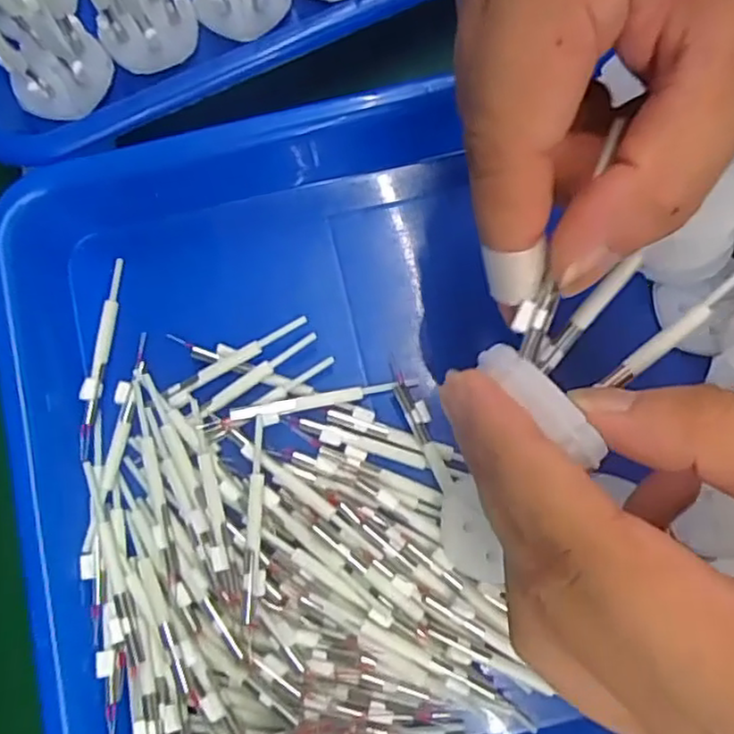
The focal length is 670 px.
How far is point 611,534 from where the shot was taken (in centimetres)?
12.6

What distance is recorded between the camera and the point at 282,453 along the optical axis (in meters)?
0.238

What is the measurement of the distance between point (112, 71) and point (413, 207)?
13.2 centimetres

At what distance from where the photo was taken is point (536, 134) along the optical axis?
142mm

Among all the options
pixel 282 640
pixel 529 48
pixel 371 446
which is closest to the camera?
pixel 529 48

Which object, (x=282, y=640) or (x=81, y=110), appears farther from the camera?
(x=81, y=110)

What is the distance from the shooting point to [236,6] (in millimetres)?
267

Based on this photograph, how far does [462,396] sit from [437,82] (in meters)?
0.142

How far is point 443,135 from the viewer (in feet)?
0.845

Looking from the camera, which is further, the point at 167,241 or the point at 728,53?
the point at 167,241

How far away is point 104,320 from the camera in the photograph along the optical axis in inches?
9.80

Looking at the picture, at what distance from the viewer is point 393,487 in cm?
23.7

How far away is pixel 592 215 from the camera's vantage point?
5.84 inches

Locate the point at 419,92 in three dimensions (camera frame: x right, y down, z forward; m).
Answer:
(0.019, -0.100, 0.242)

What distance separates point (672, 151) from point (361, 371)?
13.2 centimetres

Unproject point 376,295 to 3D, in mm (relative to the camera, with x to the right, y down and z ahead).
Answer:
(4, -28, 256)

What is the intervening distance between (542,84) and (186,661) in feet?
0.635

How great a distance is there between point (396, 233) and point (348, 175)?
0.098 ft

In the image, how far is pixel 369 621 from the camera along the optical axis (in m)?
0.213

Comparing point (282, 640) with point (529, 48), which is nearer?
point (529, 48)

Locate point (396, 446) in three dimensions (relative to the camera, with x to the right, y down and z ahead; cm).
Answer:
(1.1, 2.9, 24.0)

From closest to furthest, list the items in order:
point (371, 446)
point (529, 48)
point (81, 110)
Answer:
1. point (529, 48)
2. point (371, 446)
3. point (81, 110)

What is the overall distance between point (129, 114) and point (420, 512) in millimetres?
178
